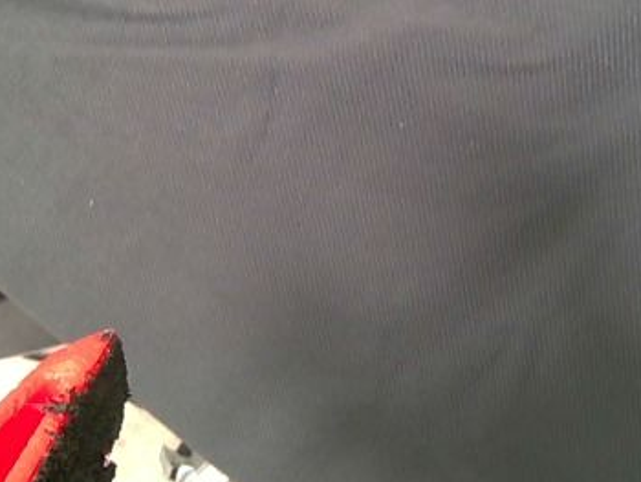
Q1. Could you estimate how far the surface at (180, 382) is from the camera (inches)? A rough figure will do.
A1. 8 in.

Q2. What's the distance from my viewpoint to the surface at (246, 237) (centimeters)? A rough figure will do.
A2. 18 cm.

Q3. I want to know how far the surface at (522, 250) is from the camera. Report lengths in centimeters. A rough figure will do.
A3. 17 cm.

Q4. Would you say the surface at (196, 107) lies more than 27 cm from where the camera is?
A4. No.

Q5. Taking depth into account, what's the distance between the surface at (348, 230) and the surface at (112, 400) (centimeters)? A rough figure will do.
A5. 9 cm.

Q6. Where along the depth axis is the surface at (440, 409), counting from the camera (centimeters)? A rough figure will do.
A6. 19 cm.

